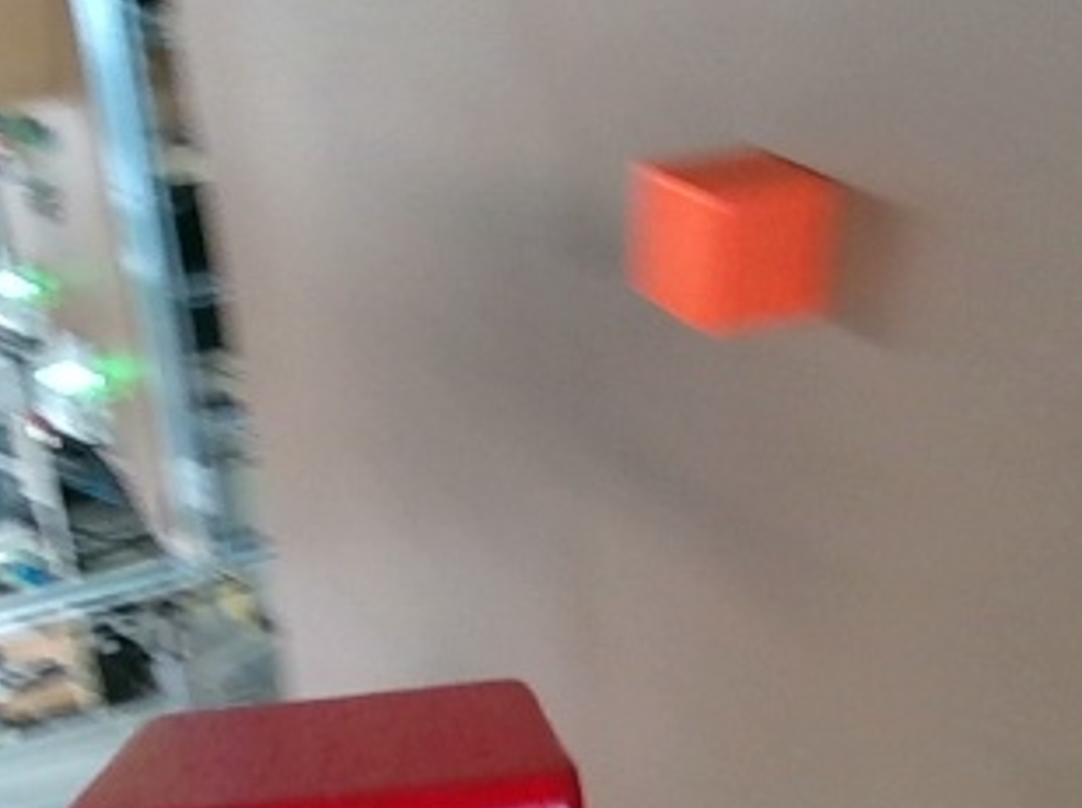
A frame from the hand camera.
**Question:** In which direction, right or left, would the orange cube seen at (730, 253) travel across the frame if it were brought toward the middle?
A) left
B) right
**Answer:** A) left

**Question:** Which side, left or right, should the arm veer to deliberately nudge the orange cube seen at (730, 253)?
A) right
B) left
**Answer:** A) right

